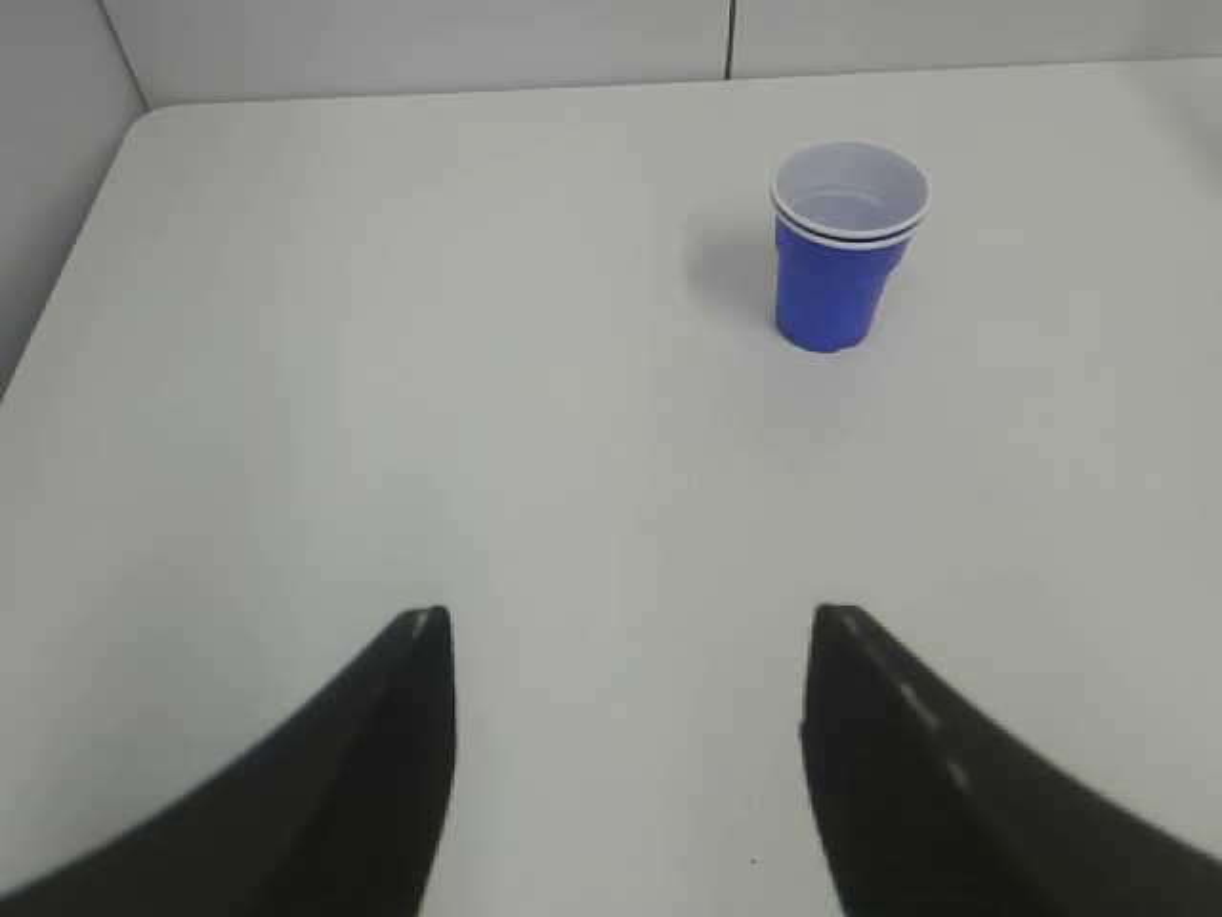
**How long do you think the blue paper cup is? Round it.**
10 cm

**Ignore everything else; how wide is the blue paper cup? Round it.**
6 cm

